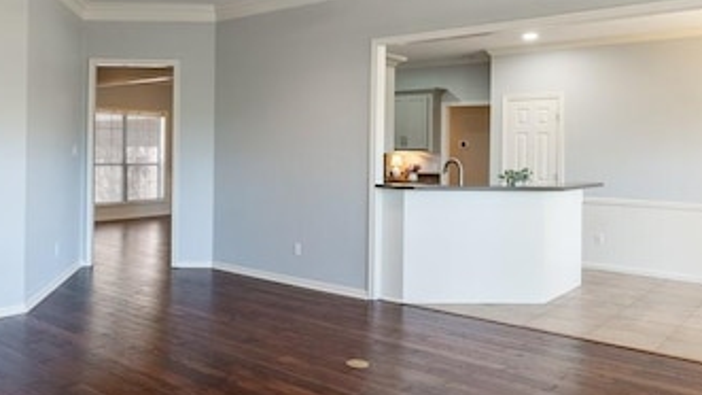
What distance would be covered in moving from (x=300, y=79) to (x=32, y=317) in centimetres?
312

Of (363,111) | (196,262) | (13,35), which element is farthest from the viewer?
(196,262)

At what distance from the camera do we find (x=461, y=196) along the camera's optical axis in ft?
18.5

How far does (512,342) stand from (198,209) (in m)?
3.43

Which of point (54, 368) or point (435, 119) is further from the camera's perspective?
point (435, 119)

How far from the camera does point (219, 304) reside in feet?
17.3

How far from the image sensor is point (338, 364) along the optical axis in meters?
4.02

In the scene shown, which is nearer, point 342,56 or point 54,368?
point 54,368

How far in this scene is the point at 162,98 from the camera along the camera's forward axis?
1110cm

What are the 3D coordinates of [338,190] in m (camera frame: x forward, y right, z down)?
(5.86, -0.14, -0.08)

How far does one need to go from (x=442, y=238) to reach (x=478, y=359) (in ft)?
5.11

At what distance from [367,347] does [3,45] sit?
3.41 metres

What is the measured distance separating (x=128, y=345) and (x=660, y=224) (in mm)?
5766

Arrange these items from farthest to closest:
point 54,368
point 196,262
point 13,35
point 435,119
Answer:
point 435,119, point 196,262, point 13,35, point 54,368

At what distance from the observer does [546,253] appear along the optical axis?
5.91m

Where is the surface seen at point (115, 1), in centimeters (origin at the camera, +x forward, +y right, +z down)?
(599, -234, -196)

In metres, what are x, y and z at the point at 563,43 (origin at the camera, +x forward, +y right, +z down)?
(7.79, 2.38, -1.80)

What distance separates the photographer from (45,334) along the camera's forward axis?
4.21 m

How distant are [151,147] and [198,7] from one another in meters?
5.46

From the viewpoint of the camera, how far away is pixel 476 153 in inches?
404

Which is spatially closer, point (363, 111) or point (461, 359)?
point (461, 359)

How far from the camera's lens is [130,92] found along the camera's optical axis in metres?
10.6

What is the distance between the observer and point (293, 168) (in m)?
6.12
